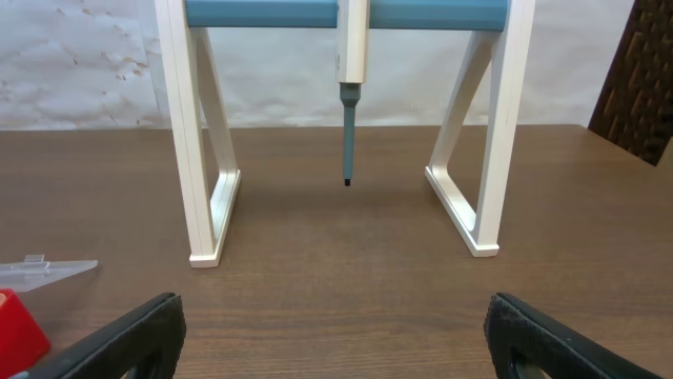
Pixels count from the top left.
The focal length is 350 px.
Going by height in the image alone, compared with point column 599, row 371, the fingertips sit higher.
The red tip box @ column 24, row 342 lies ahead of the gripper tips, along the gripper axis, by 8 cm.
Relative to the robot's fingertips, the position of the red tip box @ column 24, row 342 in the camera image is lower.
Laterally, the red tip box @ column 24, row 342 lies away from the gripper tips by 22 cm to the left.
